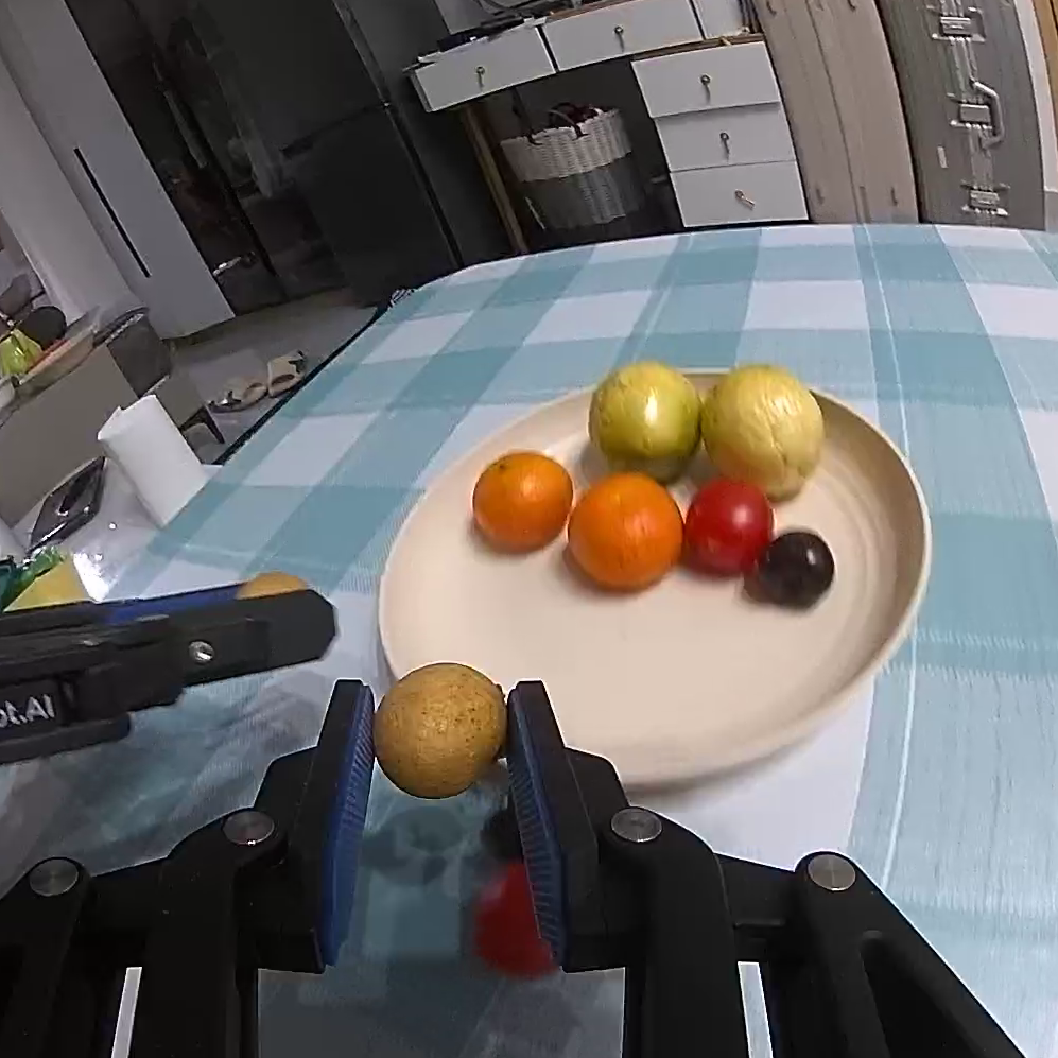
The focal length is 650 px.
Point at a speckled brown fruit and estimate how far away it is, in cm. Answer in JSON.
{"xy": [439, 730], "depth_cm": 10.7}
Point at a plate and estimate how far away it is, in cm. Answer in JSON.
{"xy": [620, 661], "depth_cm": 20.6}
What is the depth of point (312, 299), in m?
2.68
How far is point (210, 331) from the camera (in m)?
3.07
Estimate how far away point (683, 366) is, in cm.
32.9
